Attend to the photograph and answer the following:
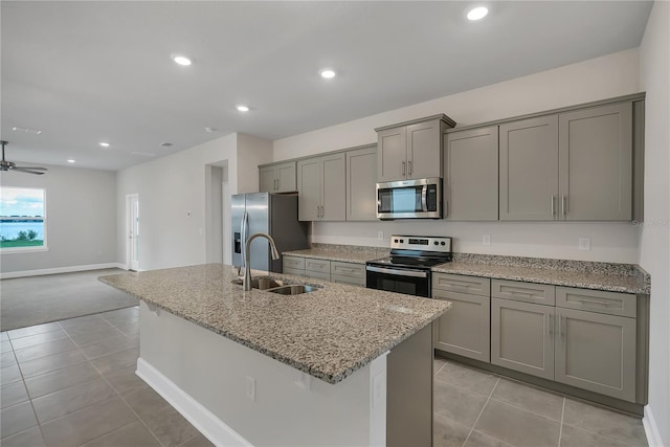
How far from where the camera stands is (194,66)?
273cm

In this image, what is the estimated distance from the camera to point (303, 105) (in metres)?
3.67

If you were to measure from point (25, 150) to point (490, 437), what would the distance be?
8.30m

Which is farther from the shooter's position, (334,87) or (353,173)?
(353,173)

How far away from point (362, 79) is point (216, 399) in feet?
9.38

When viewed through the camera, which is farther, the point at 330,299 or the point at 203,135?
the point at 203,135

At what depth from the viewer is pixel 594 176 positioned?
2.41 metres

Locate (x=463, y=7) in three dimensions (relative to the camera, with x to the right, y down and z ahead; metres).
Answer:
(0.82, -1.37, 1.99)

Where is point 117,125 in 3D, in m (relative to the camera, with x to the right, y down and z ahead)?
(-3.06, -1.39, 4.40)

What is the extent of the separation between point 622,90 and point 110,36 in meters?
3.96

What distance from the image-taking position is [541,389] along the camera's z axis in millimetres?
2453

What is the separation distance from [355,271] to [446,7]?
2466mm

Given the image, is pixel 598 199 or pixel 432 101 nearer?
pixel 598 199

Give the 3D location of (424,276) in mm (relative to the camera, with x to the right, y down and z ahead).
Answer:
(836, 499, 2920)

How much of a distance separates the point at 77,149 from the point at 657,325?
8.07 m

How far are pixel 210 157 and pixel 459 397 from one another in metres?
4.87

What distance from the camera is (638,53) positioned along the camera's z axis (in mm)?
2447

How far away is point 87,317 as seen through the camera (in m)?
4.31

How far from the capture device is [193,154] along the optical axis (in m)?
5.71

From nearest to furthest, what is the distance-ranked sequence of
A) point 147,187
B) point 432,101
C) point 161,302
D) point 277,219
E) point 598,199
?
point 161,302
point 598,199
point 432,101
point 277,219
point 147,187

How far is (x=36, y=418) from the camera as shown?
2158 mm

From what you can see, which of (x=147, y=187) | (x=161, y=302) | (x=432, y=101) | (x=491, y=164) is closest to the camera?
(x=161, y=302)

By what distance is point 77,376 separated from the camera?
8.93 ft
